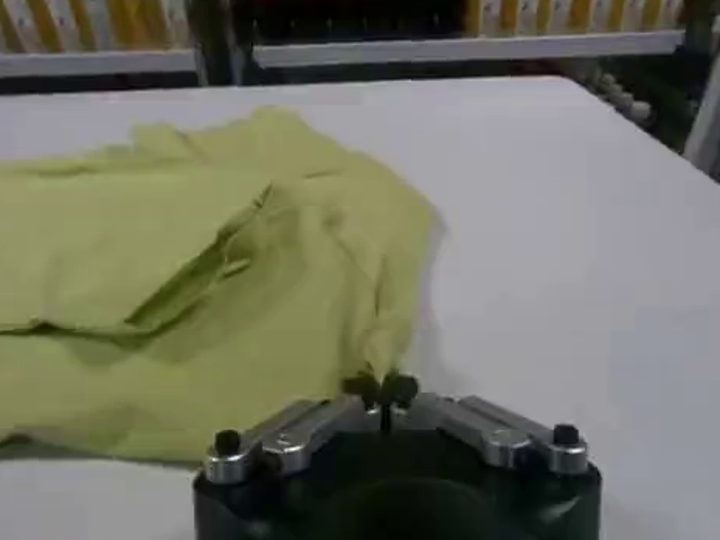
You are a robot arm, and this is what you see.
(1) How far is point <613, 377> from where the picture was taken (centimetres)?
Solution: 23.0 centimetres
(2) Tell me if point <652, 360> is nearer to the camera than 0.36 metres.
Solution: Yes
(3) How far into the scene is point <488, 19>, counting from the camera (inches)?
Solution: 41.1 inches
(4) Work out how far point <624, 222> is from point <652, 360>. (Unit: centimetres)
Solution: 13.1 centimetres
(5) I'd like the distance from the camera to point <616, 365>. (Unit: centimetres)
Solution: 23.6 centimetres
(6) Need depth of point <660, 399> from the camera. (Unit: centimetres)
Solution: 21.9 centimetres
